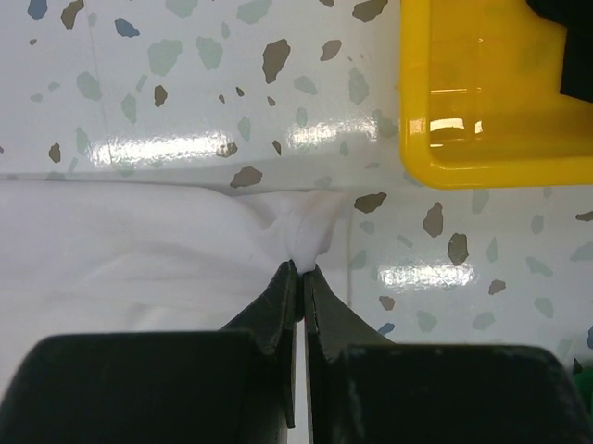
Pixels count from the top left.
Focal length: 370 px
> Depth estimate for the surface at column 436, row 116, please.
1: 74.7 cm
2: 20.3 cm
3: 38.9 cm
2
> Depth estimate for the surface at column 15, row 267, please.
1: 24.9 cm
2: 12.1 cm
1
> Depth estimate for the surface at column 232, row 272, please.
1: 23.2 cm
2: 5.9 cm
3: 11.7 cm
1
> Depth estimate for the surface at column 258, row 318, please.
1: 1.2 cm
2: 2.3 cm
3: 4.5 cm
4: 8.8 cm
4
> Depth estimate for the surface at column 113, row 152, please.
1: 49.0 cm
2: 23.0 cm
2
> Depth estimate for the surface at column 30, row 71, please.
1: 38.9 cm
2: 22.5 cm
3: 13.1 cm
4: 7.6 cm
2
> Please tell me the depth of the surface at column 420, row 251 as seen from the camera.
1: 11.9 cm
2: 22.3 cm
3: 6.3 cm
2
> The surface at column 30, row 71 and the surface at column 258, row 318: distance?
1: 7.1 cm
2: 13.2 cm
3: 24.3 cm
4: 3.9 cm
3
